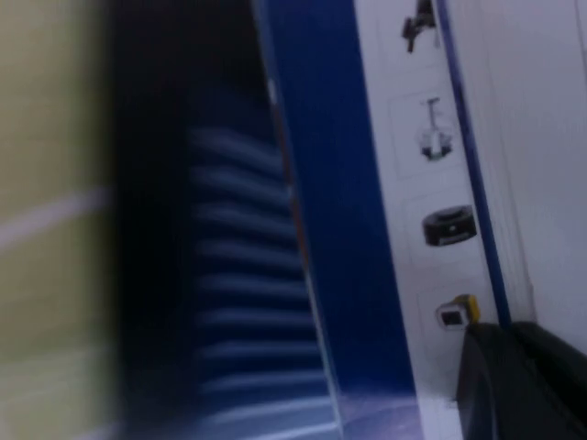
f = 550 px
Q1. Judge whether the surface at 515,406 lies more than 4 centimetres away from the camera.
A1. Yes

